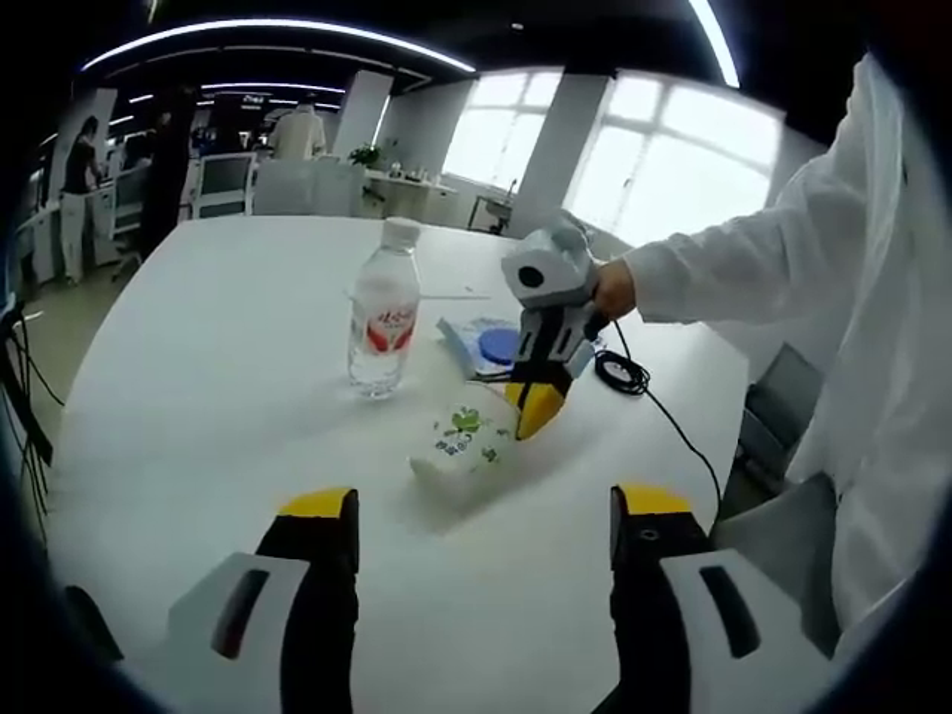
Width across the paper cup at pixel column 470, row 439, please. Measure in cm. The paper cup at pixel column 470, row 439: about 6.1 cm.
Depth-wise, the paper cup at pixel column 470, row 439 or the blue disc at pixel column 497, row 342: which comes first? The paper cup is nearer the lens.
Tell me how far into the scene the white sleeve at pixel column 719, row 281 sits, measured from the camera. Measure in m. It's 0.249 m away.
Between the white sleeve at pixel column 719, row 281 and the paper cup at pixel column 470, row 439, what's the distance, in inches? I'd say 11.2 in.
